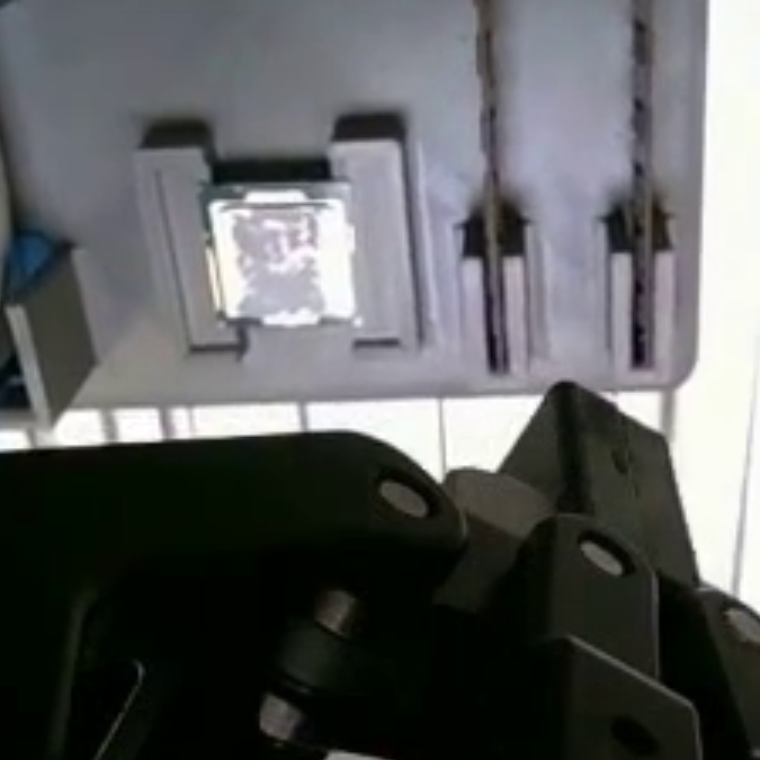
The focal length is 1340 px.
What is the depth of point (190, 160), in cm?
31.6
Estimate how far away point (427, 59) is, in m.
0.31
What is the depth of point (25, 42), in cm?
31.0
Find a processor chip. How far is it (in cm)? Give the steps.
Position in the image: (278, 238)
Opposite edges: (209, 260), (354, 253)
Size in pixels = sqrt((354 - 209)**2 + (260 - 253)**2) = 145 px
True size ~ 3.6 cm
Depth = focal length * true size / size in pixels = 1340 * 3.6 / 145 = 33.3 cm
